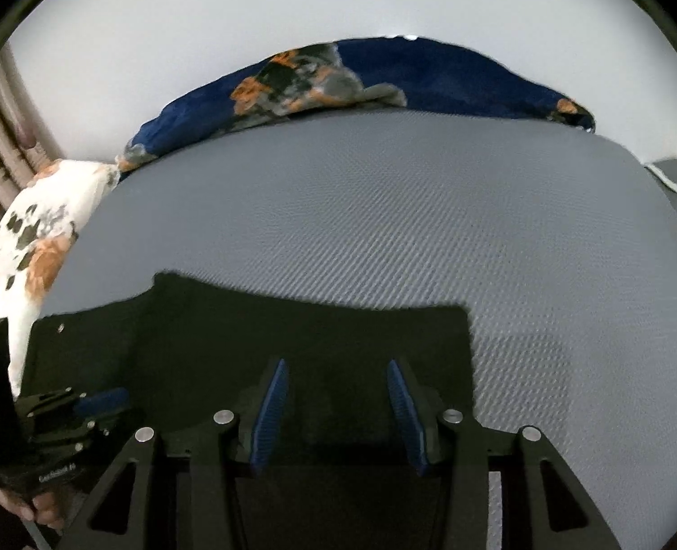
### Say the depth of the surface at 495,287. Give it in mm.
~180 millimeters

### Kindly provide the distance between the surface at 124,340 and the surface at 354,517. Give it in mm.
~254 millimeters

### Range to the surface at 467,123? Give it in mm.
~325 millimeters

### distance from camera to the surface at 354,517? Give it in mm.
~99 millimeters

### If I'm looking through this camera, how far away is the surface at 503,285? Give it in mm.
~179 millimeters

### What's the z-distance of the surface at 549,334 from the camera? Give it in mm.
~150 millimeters

